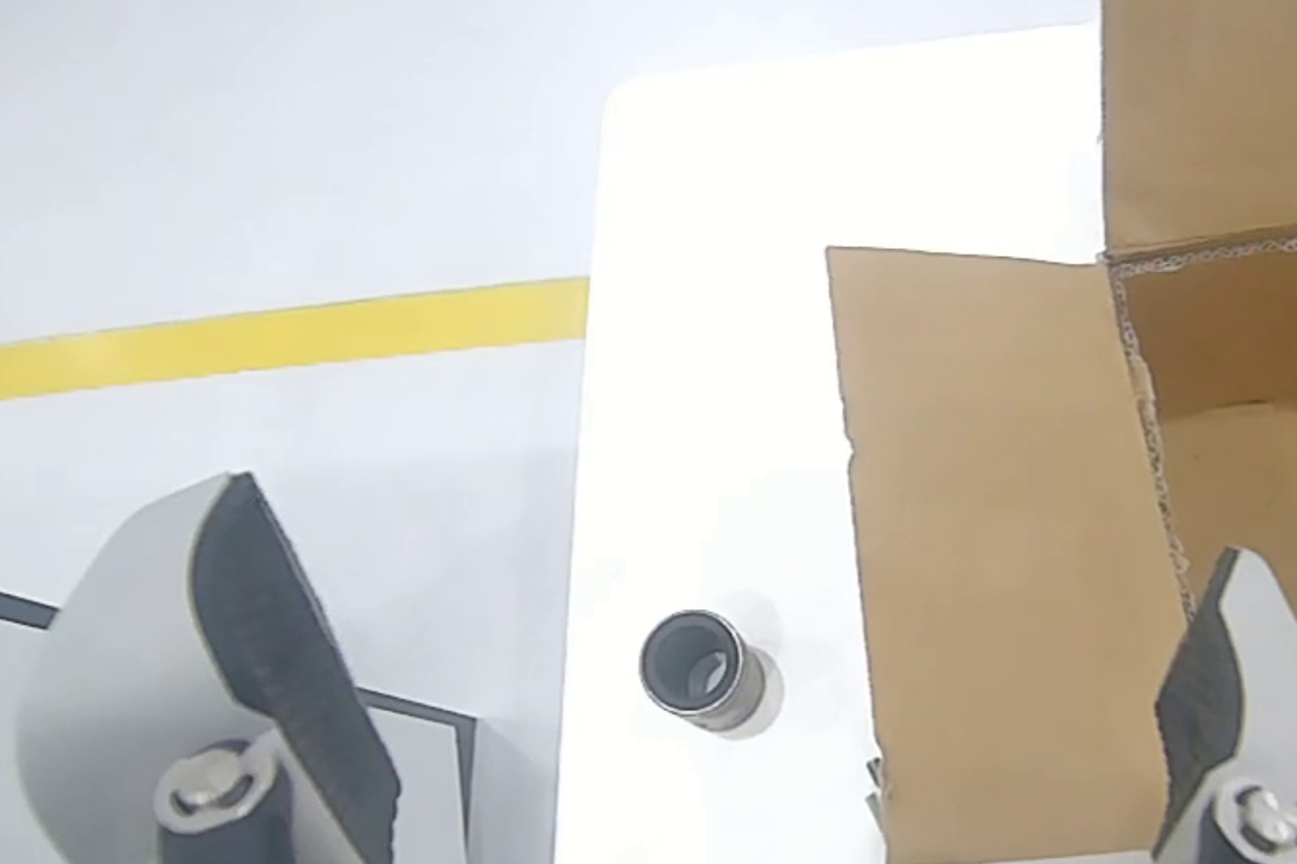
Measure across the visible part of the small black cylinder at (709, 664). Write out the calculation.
Real size ≈ 4.8 cm
Opposite edges: (665, 709), (738, 636)
Size in pixels = √((738 − 665)² + (709 − 636)²) = 103 px
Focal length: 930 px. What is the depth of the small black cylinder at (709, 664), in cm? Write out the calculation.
Distance = focal length × real size ÷ size in pixels = 930 × 4.8 ÷ 103 = 43.3 cm
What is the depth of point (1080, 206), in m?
0.579
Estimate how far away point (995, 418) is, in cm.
34.3
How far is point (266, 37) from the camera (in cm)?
157.7
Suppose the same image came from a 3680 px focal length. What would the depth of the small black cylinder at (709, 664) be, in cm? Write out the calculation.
Distance = focal length × real size ÷ size in pixels = 3680 × 4.8 ÷ 103 = 171.5 cm
